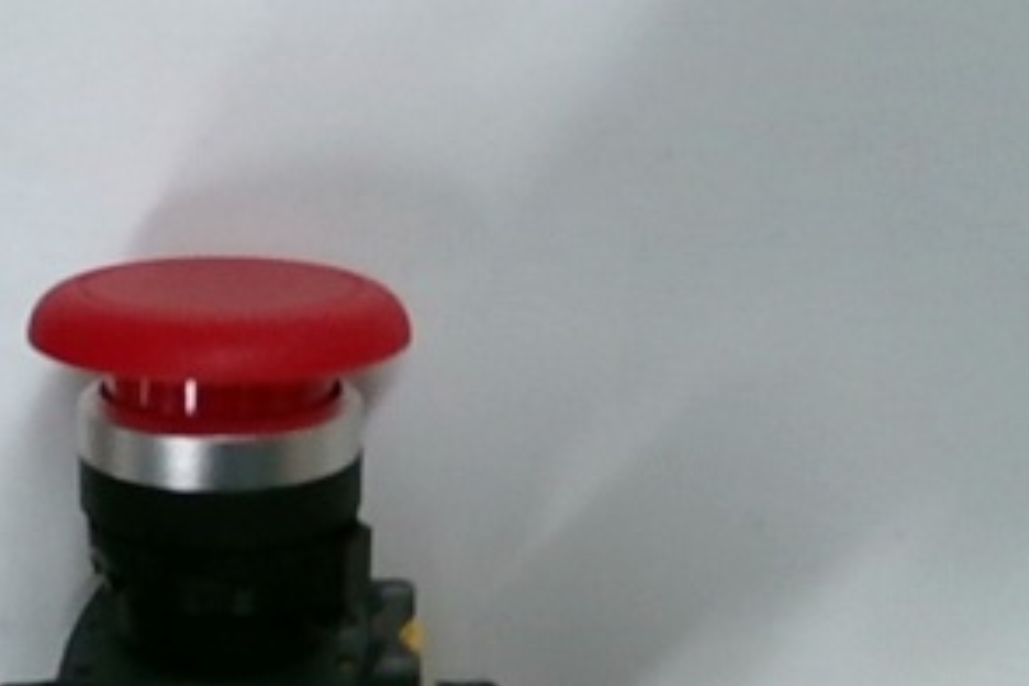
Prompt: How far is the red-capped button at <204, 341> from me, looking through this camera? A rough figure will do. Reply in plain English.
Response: Around 133 millimetres.

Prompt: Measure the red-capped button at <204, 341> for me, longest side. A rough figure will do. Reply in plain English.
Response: That's around 38 millimetres.

